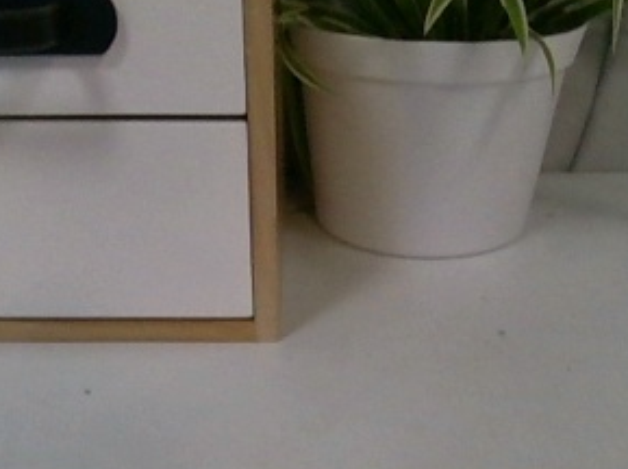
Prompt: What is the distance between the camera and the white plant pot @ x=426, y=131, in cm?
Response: It's 48.3 cm away.

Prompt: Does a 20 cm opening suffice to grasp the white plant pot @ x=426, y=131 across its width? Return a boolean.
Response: true

